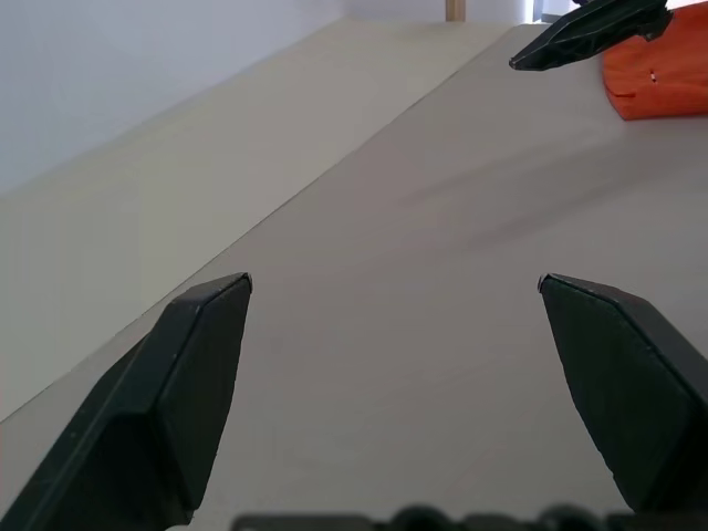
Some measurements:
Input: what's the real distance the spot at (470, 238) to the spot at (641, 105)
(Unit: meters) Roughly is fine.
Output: 0.26 meters
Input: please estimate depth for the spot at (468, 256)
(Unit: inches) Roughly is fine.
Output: 14 inches
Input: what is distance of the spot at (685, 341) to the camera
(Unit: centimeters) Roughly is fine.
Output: 7 centimeters
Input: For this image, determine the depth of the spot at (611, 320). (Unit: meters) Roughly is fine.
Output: 0.08 meters
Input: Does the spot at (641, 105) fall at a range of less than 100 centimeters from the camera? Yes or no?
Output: Yes
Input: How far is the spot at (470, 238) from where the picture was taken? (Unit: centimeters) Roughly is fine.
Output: 36 centimeters
